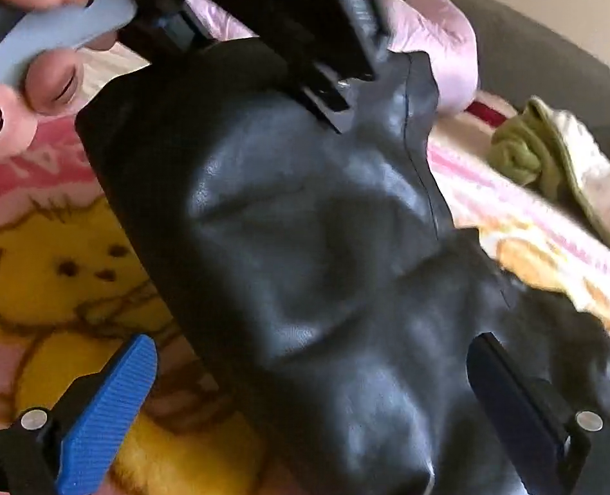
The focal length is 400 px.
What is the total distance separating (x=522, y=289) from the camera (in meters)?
0.280

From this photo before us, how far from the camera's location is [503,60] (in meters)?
1.650

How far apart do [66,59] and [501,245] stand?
18.43 inches

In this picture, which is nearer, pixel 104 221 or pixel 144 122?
pixel 144 122

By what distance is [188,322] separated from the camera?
0.125 m

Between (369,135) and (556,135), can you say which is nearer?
(369,135)

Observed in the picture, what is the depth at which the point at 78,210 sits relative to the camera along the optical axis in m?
0.228

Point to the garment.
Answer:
(347,257)

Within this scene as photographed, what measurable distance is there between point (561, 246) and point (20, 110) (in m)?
0.650

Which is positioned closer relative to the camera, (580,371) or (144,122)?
(144,122)

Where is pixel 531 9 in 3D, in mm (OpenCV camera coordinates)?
(1238, -1285, 1610)

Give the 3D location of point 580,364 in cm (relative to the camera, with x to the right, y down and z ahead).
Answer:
(19.2, 8.5, 21.9)

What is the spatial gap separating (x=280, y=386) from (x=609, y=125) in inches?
84.65

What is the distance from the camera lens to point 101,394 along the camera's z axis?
0.080 m

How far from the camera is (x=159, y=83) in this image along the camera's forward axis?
0.130 metres

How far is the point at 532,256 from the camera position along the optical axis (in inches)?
17.35

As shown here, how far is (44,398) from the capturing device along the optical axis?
12.6cm

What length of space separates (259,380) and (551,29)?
2300 mm
